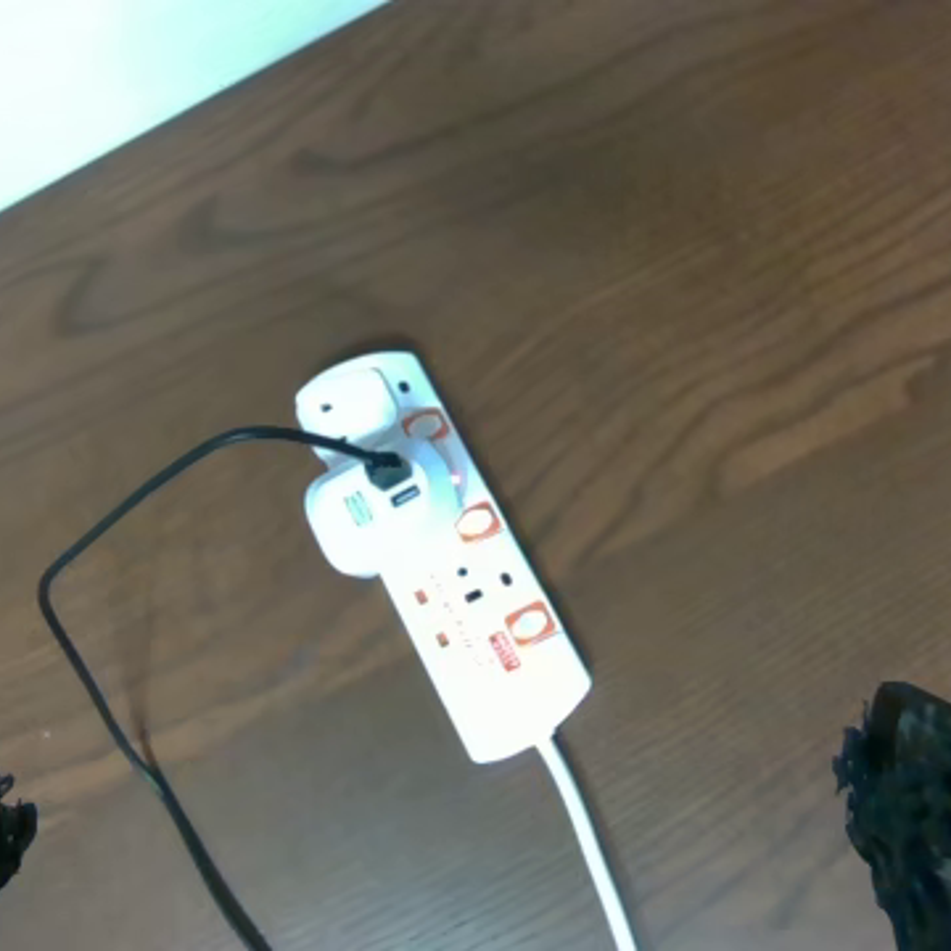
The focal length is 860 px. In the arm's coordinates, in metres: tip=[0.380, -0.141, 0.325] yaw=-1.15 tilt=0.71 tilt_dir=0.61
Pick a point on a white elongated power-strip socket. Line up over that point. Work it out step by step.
White elongated power-strip socket: at (445, 595)
Spot straight below the gripper: (509, 728)
Gap right in the image ≈ -0.028 m
Gap up in the image ≈ 0.060 m
Image right, in the arm's axes = (cos(yaw), sin(yaw)) = (cos(-1.15), sin(-1.15)) = (0.408, -0.913)
Image up, in the arm's axes = (-sin(yaw), cos(yaw)) = (0.913, 0.408)
Move = gap right × image right + gap up × image up = -0.028 × (0.408, -0.913) + 0.060 × (0.913, 0.408) = (0.043, 0.050) m
New position = tip + move = (0.380, -0.141) + (0.043, 0.050) = (0.423, -0.091) m
Length of the move = √(0.043² + 0.050²) = 0.066 m
Lined up already (within 0.02 m)? 0.066 ≥ 0.02, so no
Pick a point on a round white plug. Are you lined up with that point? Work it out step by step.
Round white plug: at (357, 405)
Spot straight below the gripper: (509, 728)
Gap right in the image ≈ -0.069 m
Gap up in the image ≈ 0.154 m
Image right, in the arm's axes = (cos(yaw), sin(yaw)) = (cos(-1.15), sin(-1.15)) = (0.408, -0.913)
Image up, in the arm's axes = (-sin(yaw), cos(yaw)) = (0.913, 0.408)
Move = gap right × image right + gap up × image up = -0.069 × (0.408, -0.913) + 0.154 × (0.913, 0.408) = (0.112, 0.126) m
New position = tip + move = (0.380, -0.141) + (0.112, 0.126) = (0.492, -0.015) m
Length of the move = √(0.112² + 0.126²) = 0.169 m
Lined up (within 0.02 m)? 0.169 ≥ 0.02, so no
